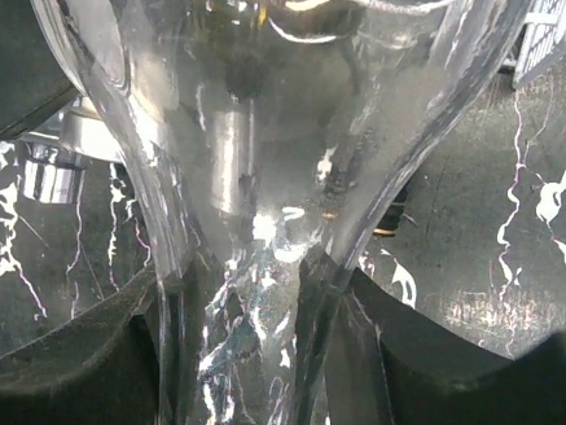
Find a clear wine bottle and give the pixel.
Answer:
(293, 64)

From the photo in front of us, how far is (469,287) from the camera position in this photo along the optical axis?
1.044 ft

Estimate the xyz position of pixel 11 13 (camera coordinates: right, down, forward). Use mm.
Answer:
(-80, -59, 159)

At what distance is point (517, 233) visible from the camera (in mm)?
308

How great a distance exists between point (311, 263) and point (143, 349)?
0.030 m

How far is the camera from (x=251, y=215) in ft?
0.293

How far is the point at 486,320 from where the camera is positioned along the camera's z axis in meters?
0.318

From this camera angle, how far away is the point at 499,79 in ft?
0.987

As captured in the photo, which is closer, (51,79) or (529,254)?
(51,79)

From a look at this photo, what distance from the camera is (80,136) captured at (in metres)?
0.182

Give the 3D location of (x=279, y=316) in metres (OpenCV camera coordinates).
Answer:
(-0.001, 0.017, 0.094)

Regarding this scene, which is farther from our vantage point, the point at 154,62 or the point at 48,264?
the point at 48,264

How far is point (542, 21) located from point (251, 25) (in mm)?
141

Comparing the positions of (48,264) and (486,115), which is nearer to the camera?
(486,115)

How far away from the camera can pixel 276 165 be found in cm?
8.7

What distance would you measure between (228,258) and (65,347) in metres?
0.028

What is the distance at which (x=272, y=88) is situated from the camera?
0.270 feet
